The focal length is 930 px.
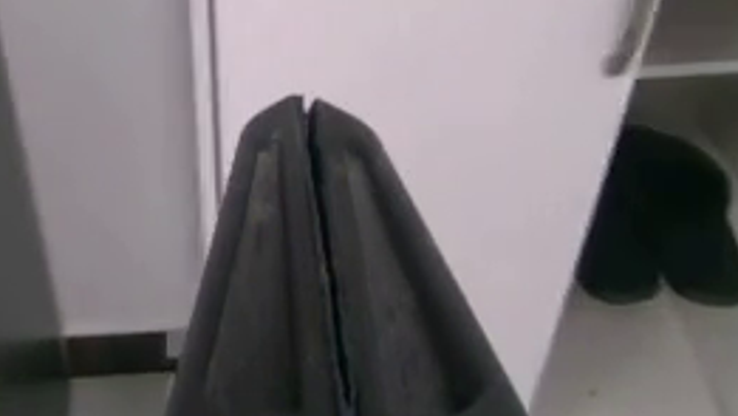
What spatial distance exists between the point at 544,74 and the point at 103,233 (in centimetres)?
59.0

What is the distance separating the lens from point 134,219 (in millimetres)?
997

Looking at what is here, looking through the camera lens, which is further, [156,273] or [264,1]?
[156,273]

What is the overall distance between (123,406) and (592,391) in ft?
1.783

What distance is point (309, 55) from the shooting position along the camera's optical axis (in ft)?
1.767

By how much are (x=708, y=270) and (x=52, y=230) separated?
64.4 cm

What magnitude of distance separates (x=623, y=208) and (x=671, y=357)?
0.844 ft

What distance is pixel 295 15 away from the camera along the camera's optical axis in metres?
0.519

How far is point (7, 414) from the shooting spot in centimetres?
78.6

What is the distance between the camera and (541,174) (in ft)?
2.085

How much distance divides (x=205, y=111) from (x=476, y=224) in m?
0.213

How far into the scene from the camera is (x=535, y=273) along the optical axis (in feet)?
2.311

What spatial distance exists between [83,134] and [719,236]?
597 millimetres

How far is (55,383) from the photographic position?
3.348ft

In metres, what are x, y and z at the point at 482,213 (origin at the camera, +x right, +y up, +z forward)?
(0.073, -0.004, 0.653)

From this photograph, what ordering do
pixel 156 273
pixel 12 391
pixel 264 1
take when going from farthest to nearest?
pixel 156 273, pixel 12 391, pixel 264 1

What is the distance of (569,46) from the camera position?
567mm

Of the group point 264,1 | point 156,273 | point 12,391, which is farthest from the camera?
point 156,273

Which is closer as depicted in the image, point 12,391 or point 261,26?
point 261,26

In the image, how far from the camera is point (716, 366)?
1007 millimetres

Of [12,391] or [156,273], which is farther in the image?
[156,273]

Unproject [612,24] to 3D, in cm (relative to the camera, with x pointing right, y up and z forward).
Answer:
(13.7, 10.6, 56.1)

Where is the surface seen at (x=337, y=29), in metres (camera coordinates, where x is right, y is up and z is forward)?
(-0.020, 0.101, 0.530)
